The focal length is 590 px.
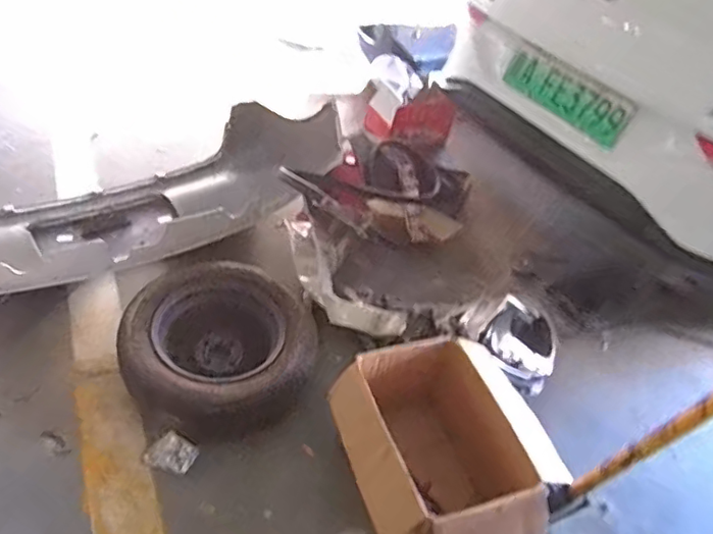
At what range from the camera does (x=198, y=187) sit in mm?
2158

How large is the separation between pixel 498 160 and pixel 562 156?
26.2 centimetres

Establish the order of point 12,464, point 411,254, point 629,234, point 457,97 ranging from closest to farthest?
point 12,464, point 411,254, point 629,234, point 457,97

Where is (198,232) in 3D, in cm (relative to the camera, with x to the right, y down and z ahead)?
(-48.3, -10.4, 178.3)

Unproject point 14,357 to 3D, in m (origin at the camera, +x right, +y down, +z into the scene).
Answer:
(-0.945, 0.250, 1.581)

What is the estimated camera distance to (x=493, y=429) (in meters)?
1.45

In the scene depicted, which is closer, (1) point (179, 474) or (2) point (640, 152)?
(1) point (179, 474)

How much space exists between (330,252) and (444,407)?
53.8 cm

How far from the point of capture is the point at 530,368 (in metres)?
1.66

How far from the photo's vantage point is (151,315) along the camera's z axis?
4.989 ft

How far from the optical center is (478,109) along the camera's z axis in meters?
2.50

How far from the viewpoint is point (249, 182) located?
2137mm

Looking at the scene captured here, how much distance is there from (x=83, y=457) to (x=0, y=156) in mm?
1259

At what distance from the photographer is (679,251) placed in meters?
2.10

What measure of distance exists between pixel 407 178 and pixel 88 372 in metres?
1.26

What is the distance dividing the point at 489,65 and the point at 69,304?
164.8cm

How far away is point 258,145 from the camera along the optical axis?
2143 millimetres

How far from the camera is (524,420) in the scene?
4.603 ft

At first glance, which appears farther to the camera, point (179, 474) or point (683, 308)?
point (683, 308)

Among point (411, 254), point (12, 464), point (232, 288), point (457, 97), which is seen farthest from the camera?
point (457, 97)

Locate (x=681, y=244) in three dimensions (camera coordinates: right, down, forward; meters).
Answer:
(1.084, -0.077, 2.075)

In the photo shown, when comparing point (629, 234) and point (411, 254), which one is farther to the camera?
point (629, 234)

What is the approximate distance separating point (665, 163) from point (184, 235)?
1602mm
